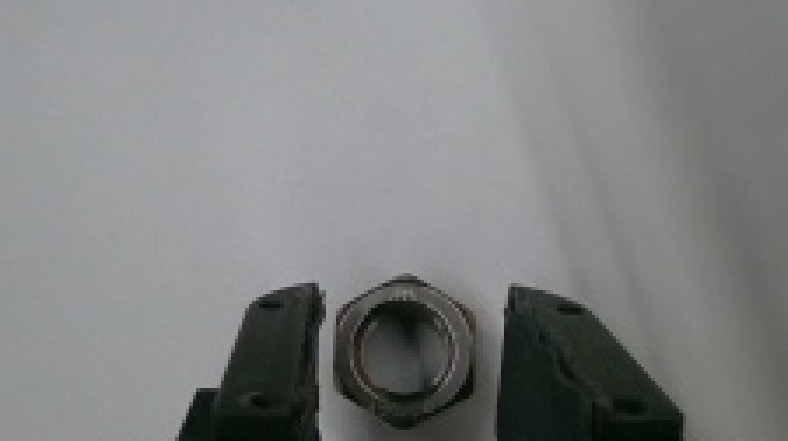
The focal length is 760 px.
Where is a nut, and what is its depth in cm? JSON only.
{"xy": [401, 316], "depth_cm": 12.4}
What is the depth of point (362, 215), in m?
0.132
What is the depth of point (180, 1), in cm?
14.4
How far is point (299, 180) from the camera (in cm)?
13.4
